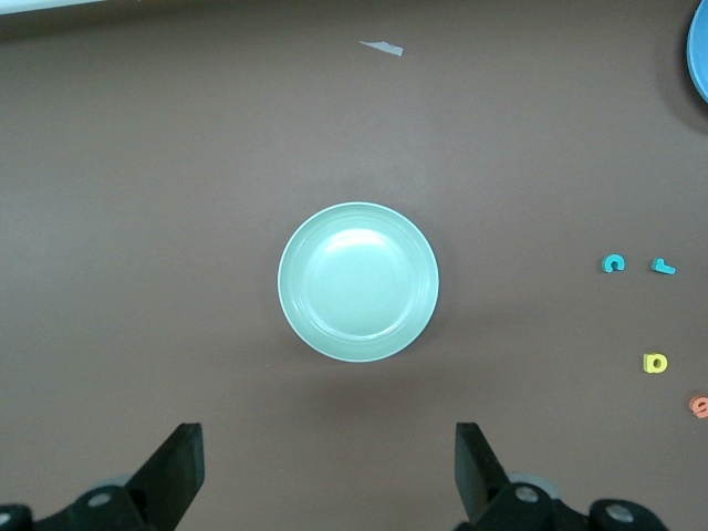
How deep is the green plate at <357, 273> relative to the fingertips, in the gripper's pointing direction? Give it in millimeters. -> 383 millimeters
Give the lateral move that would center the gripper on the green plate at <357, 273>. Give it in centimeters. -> 1 centimeter right
